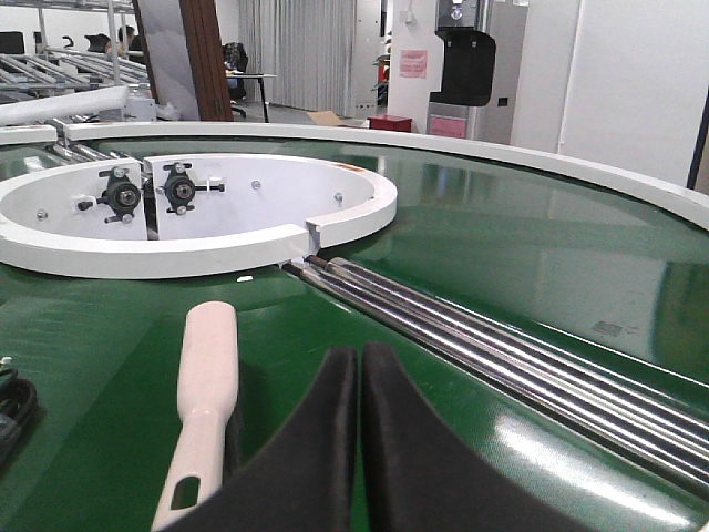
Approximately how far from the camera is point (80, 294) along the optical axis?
0.585 meters

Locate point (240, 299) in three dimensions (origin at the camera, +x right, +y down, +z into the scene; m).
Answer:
(-0.122, 0.056, 0.589)

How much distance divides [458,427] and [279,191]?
832 mm

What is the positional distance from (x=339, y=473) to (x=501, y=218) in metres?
0.895

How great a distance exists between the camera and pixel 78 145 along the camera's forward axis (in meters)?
1.410

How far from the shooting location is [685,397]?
0.445m

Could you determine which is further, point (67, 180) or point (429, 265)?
point (67, 180)

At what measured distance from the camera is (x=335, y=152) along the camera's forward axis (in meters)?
1.508

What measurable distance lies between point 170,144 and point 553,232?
106.6cm

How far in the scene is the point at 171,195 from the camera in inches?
43.59

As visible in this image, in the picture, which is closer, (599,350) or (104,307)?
(599,350)

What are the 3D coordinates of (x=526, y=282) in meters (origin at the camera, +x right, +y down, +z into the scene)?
(0.209, 0.042, 0.669)

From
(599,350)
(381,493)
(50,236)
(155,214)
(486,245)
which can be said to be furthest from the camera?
(155,214)

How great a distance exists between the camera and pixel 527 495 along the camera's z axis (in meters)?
0.064

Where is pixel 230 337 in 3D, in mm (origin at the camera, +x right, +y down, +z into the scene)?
(-91, 66, 401)

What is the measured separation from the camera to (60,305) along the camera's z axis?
22.05 inches

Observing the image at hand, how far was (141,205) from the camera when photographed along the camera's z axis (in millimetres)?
1064

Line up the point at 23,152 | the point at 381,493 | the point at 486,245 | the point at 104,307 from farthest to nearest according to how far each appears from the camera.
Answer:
1. the point at 23,152
2. the point at 486,245
3. the point at 104,307
4. the point at 381,493

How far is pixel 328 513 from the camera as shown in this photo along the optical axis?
0.061 m

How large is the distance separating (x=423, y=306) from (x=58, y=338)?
0.355m

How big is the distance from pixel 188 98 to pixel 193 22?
11.34 inches

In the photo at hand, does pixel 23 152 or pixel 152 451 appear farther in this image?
pixel 23 152

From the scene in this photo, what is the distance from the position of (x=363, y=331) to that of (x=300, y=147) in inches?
42.98
